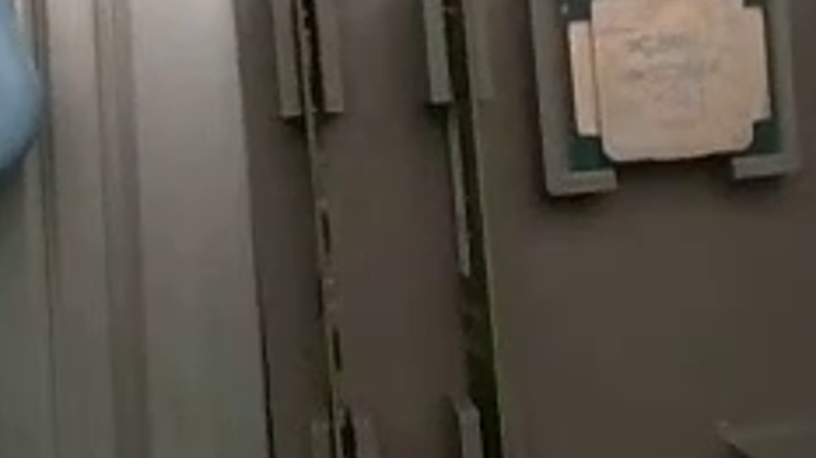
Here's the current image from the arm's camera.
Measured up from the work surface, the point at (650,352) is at 0.0 cm.
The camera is 36.0 cm above the work surface.
